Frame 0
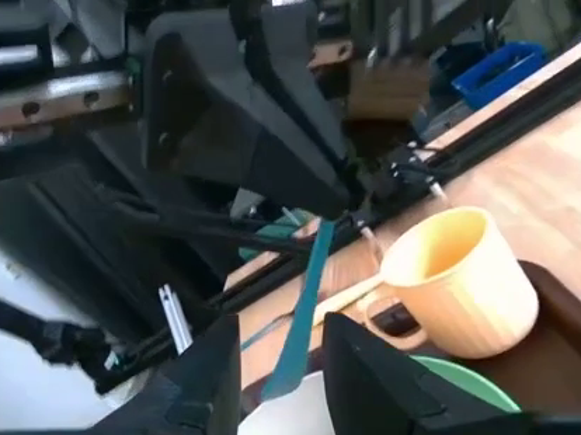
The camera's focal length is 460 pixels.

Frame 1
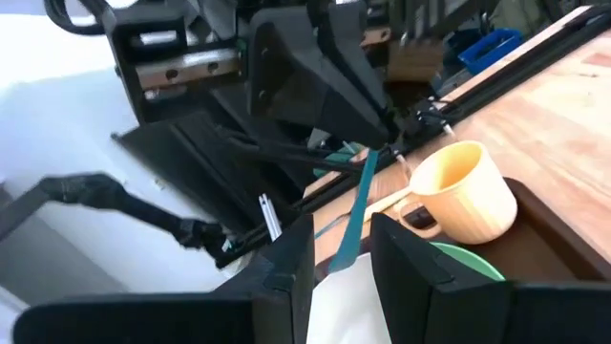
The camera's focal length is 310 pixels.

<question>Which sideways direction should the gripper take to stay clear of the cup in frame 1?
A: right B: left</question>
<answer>B</answer>
